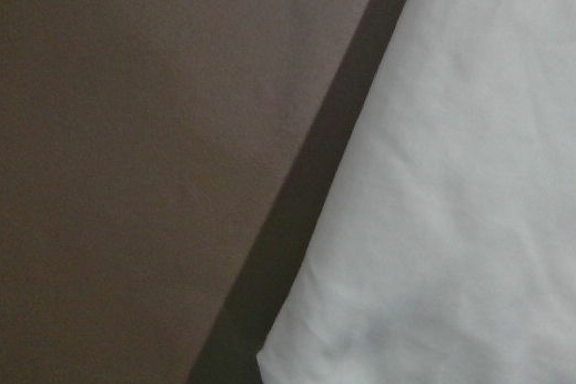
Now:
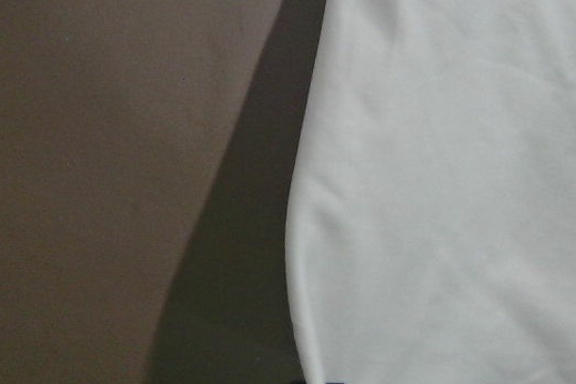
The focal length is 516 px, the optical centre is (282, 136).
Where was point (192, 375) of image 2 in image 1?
out of view
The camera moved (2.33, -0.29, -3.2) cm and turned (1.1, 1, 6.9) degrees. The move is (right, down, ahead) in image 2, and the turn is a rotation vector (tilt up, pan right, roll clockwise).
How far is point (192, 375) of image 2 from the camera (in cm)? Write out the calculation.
Same point in image 1: out of view, so can't triangulate
Depth by eye ≈ 19.1 cm
